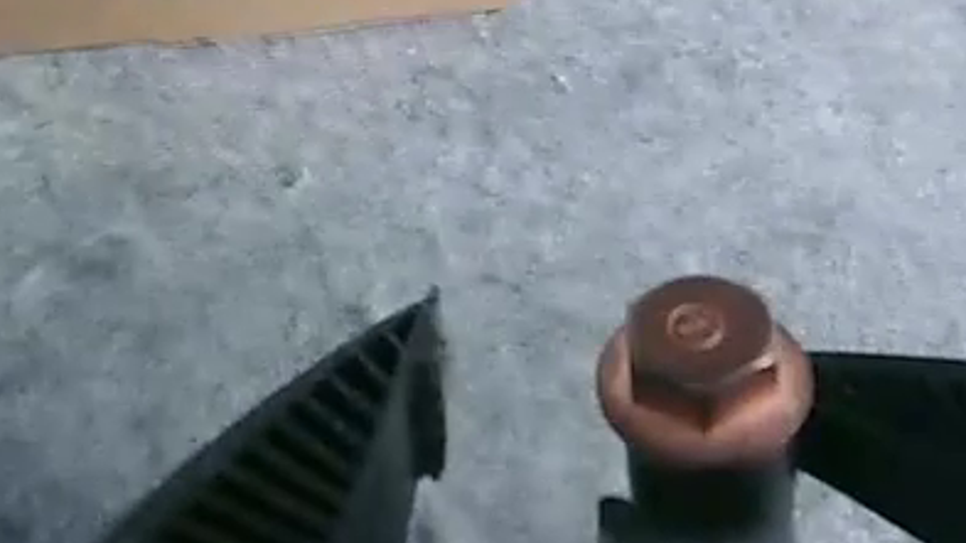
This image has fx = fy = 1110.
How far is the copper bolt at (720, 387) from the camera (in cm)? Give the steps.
Physical span ≈ 1.8 cm
Edge pixels: (626, 324), (791, 435)
Span in pixels = √((791 − 626)² + (435 − 324)²) = 199 px
Depth = focal length × physical span ÷ span in pixels = 1110 × 1.8 ÷ 199 = 10.0 cm
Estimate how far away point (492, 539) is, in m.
0.224
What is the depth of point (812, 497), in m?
0.259
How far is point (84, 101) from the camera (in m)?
0.250
